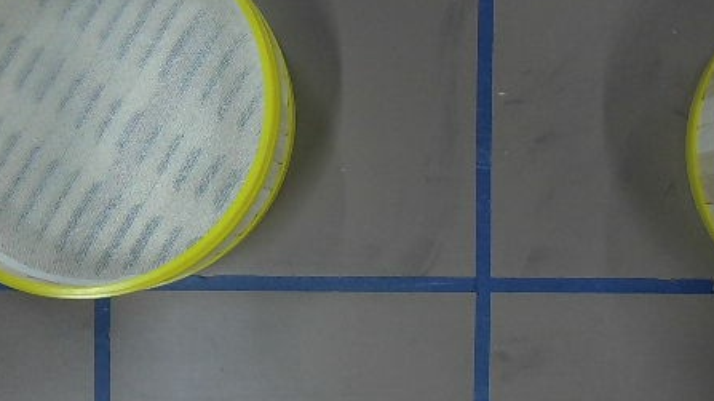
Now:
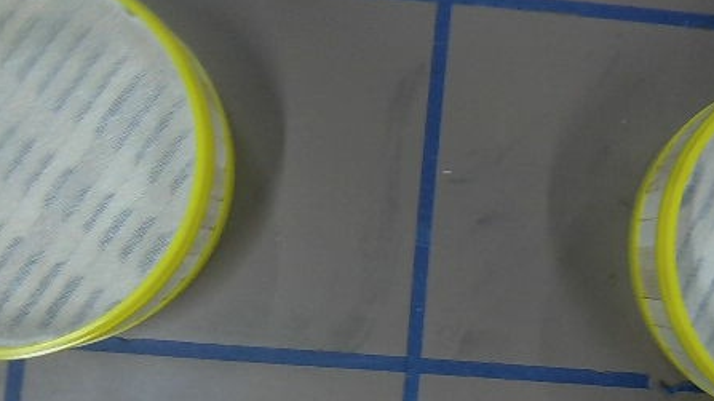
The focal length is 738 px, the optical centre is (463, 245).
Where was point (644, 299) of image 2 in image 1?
[706, 205]
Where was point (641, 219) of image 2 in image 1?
[700, 124]
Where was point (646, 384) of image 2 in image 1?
[711, 289]
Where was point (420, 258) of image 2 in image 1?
[482, 180]
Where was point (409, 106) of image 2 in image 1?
[461, 30]
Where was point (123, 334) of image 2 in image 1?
[202, 272]
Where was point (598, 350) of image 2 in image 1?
[661, 259]
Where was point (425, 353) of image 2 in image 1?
[494, 273]
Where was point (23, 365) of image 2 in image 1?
[108, 306]
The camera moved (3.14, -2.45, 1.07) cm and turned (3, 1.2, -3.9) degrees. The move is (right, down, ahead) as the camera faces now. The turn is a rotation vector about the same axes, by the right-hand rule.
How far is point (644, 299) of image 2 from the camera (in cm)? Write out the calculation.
Match in image 1: (706, 205)
Lens distortion: small
With the camera's turn undone = (706, 205) rotated by (-3, -1.2, 3.9) degrees = (690, 260)
Shift in x = 690 - 644 = 46 px
Pixels from centre = 690 - 463 = 227 px
Depth = (focal length * move right - pixels from centre * move ahead) / shift = (738 * 3.14 - 227 * 1.07) / 46 = (2317.32 - 242.89) / 46 = 2074.43 / 46 = 45.1 cm
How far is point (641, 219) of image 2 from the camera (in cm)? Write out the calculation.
Match in image 1: (700, 124)
Lens distortion: small
With the camera's turn undone = (700, 124) rotated by (-3, -1.2, 3.9) degrees = (688, 180)
Shift in x = 688 - 641 = 47 px
Pixels from centre = 688 - 463 = 225 px
Depth = (focal length * move right - pixels from centre * move ahead) / shift = (738 * 3.14 - 225 * 1.07) / 47 = (2317.32 - 240.75) / 47 = 2076.57 / 47 = 44.2 cm
